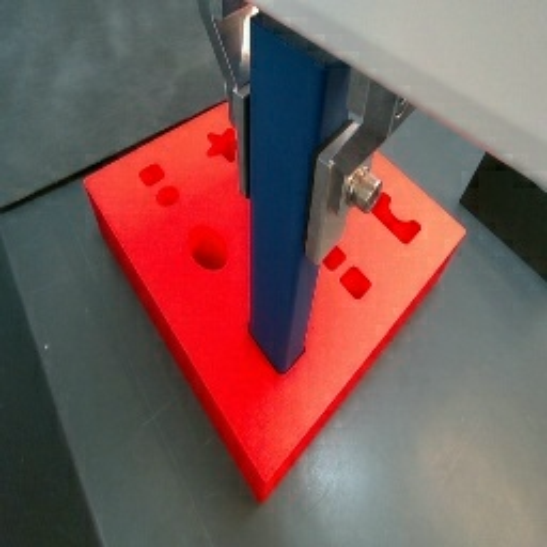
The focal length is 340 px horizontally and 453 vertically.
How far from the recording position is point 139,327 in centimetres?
27.0

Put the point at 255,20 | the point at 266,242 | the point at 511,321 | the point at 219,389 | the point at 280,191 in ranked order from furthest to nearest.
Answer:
1. the point at 511,321
2. the point at 219,389
3. the point at 266,242
4. the point at 280,191
5. the point at 255,20

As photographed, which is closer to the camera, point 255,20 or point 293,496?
point 255,20

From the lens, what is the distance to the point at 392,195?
0.29 metres

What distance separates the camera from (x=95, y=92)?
0.34 m

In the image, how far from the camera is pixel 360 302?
23.9 centimetres

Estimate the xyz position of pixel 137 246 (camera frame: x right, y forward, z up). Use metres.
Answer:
(-0.095, 0.246, 0.016)

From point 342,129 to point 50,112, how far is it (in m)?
0.33

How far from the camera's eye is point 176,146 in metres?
0.30

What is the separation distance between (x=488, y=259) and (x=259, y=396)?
276 millimetres

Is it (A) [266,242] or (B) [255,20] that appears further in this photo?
(A) [266,242]

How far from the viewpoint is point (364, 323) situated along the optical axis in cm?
23.1

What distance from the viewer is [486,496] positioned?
0.761 feet

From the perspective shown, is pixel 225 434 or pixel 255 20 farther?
pixel 225 434

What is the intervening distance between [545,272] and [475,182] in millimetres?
94

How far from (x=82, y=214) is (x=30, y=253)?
0.05 m

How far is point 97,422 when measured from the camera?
0.23 meters

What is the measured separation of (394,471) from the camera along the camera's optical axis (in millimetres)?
235

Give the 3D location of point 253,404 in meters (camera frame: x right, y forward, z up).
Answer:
(-0.008, 0.200, -0.058)

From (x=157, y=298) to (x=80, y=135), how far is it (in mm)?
198

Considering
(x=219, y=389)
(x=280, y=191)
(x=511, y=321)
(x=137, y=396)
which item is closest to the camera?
(x=280, y=191)

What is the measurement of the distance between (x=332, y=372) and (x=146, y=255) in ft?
0.47

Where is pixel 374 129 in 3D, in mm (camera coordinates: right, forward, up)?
(35, 108, 36)
